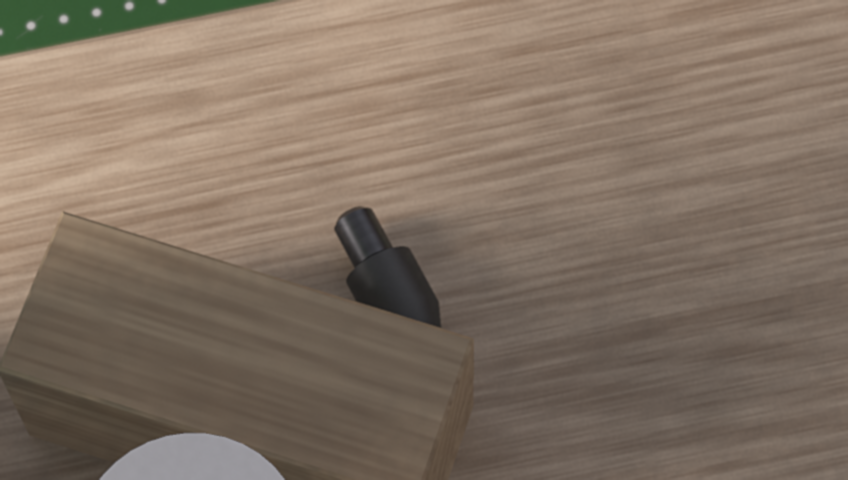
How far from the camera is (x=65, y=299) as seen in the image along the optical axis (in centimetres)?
57.3

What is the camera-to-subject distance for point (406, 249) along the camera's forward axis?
613 mm

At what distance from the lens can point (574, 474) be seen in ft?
1.991

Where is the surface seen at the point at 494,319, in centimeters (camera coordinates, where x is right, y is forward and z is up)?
(1.6, 62.0, -1.8)

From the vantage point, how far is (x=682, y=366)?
616 mm

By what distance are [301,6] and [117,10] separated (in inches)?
32.81

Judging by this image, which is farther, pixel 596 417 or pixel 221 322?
pixel 596 417

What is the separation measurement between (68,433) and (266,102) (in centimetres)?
9.4

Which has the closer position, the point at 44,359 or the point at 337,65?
the point at 44,359

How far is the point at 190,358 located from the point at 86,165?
0.084 meters

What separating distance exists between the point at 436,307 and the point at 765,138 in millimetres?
89

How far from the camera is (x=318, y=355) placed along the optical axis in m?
0.568

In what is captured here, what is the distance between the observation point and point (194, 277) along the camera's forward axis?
0.575m

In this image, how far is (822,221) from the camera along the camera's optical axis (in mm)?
628

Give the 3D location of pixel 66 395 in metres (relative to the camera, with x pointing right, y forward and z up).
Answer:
(-0.074, 0.569, -0.032)

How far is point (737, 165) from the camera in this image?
63.3 cm
